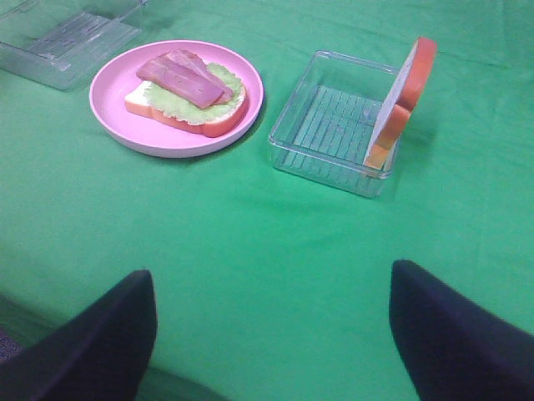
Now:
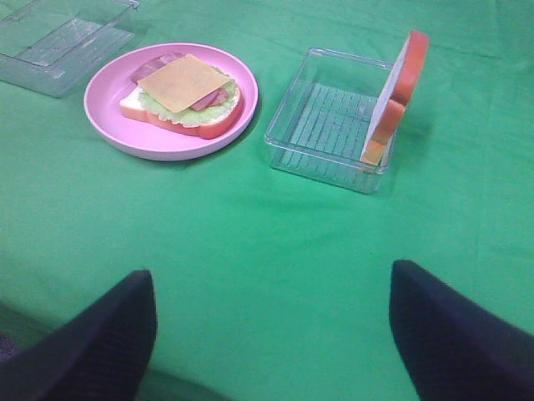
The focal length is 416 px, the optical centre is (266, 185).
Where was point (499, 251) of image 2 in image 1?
[499, 259]
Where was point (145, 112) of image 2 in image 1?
[150, 108]
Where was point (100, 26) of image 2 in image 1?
[107, 20]
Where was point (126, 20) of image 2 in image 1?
[134, 15]
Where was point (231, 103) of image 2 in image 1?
[236, 102]
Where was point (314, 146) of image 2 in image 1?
[318, 148]
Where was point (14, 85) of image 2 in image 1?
[19, 76]
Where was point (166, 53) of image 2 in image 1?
[172, 50]
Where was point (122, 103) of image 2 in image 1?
[127, 98]
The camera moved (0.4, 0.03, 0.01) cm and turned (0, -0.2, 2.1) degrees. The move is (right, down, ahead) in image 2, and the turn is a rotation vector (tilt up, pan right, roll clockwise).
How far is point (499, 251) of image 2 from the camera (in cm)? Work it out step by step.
In image 1: (499, 259)
Lens distortion: small
With the camera's turn undone = (499, 259) rotated by (0, 0.2, -2.1) degrees = (503, 251)
Parallax in x = 503 - 499 = 4 px, too small to triangulate
Depth by eye ≈ 40.9 cm
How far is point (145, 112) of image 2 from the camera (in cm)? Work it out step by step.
In image 1: (150, 108)
Lens distortion: small
With the camera's turn undone = (150, 108) rotated by (0, 0.2, -2.1) degrees = (149, 112)
Parallax in x = 149 - 145 = 4 px, too small to triangulate
Depth by eye ≈ 49.5 cm
